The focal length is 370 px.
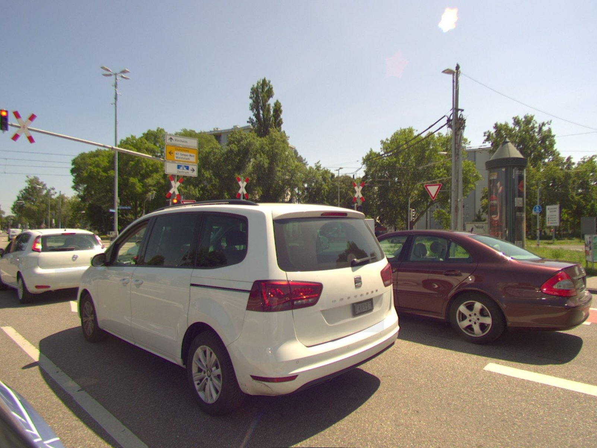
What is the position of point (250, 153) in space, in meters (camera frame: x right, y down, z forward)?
(-6.70, -9.70, 52.90)

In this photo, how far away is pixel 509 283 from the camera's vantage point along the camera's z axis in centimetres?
431

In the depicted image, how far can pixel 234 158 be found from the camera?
180 ft

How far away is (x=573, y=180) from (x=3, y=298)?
88.9 meters

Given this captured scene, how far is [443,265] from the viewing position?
4.99 meters

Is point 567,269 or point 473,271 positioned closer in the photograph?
point 567,269

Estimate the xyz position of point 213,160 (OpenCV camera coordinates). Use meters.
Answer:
(-12.07, -8.84, 53.94)

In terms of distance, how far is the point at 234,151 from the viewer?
53.1m

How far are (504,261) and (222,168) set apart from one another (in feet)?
165

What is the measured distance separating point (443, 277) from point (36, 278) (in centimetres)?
746

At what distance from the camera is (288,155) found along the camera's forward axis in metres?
59.6

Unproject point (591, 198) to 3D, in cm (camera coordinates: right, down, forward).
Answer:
(5857, -503, 7157)

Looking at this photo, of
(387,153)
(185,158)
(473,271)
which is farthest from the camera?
(387,153)

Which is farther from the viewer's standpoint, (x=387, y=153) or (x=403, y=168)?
(x=387, y=153)

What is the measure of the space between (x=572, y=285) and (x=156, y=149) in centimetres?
6592

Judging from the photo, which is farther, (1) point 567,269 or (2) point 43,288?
(2) point 43,288

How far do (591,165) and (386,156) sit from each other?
1893 inches

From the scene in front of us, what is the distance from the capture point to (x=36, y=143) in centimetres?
1675

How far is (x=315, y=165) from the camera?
61.6 meters

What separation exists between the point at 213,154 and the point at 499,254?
52938 millimetres

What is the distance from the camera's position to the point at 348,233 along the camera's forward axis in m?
3.09

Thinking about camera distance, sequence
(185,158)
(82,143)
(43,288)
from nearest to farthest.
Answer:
(43,288), (82,143), (185,158)

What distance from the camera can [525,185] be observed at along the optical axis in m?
15.5
